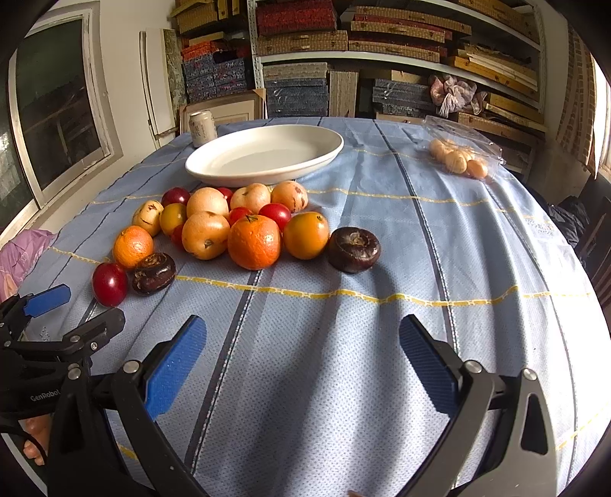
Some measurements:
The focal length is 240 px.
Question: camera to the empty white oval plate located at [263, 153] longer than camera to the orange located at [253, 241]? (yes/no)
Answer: Yes.

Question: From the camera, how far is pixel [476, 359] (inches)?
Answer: Maybe 4.7 in.

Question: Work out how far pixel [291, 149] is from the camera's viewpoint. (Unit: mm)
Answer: Maybe 405 mm.

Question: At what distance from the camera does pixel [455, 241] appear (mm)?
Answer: Depth: 206 mm.

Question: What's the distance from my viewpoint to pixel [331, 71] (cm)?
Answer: That's 108.2 cm.

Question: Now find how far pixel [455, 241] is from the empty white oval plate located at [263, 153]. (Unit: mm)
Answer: They're about 347 mm apart.

